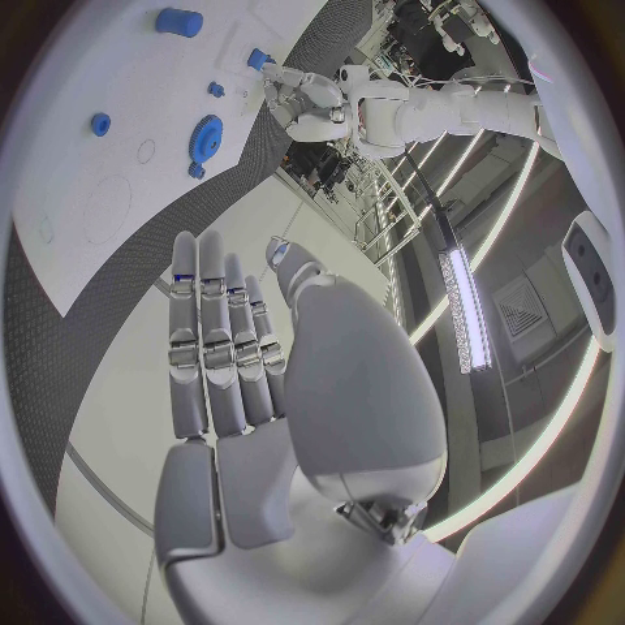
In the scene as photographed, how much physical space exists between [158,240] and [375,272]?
4.456ft

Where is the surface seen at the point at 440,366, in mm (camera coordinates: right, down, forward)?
(1777, 569, 1892)

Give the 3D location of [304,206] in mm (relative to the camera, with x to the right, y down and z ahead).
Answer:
(-16, -683, 1319)

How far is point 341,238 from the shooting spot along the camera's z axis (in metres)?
1.297

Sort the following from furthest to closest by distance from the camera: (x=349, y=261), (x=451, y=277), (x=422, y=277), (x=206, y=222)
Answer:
(x=422, y=277) > (x=349, y=261) > (x=451, y=277) > (x=206, y=222)

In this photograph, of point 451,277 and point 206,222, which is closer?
point 206,222

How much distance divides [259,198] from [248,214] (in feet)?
0.447

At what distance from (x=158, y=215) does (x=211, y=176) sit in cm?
13.1

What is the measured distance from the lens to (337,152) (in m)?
1.624

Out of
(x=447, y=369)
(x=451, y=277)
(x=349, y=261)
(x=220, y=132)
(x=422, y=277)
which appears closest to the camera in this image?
(x=220, y=132)

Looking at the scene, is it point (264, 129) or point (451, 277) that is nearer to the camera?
point (264, 129)

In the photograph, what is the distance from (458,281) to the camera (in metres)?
0.494

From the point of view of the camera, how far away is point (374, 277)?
1.321m

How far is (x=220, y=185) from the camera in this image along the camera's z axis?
1.133 ft

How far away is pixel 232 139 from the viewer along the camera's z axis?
0.255 metres

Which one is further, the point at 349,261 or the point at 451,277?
the point at 349,261

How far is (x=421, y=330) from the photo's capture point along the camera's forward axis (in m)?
1.404

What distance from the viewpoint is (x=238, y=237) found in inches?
48.74

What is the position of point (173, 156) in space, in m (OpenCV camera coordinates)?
(-0.171, -0.161, 0.155)

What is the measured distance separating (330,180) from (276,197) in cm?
86.9

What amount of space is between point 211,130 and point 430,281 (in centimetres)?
291.8

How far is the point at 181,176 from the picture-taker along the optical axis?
195 mm

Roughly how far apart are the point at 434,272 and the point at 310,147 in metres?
2.216
